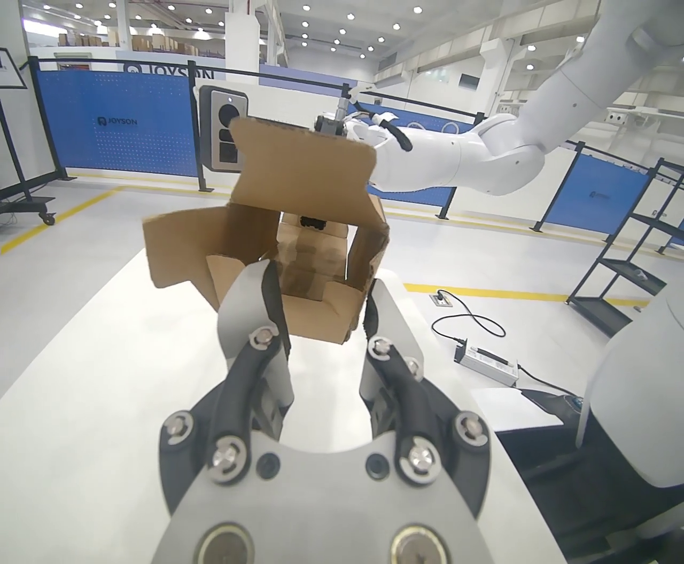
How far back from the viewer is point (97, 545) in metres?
0.17

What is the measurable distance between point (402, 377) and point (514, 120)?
510mm

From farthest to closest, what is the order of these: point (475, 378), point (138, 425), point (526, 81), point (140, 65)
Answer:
point (526, 81) > point (140, 65) > point (475, 378) > point (138, 425)

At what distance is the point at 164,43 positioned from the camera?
332.4 centimetres

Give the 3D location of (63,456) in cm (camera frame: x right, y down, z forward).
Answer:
(-25.4, 16.4, 22.0)

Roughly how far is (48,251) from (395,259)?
7.986 ft

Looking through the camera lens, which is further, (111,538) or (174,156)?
(174,156)

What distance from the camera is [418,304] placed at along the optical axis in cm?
164.5

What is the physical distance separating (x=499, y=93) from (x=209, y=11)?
5.01 metres

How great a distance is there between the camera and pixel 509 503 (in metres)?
0.26

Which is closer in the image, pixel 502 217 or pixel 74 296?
pixel 74 296

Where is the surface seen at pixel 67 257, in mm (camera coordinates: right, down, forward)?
(-1605, -178, 1483)

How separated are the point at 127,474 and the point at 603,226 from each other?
4947mm

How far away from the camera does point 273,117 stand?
2.54 metres

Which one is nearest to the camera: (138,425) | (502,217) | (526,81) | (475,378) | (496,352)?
(138,425)

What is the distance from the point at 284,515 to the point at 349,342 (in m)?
0.38

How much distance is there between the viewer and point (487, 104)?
172.58 inches

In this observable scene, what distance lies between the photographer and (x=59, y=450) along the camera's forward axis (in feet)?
0.73

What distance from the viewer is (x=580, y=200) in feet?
9.81

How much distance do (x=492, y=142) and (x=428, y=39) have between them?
259.90 inches

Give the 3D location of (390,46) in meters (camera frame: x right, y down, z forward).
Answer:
(1.395, -5.273, 5.313)

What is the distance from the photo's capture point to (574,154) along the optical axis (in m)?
2.76

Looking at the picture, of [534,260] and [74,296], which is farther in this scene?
[534,260]
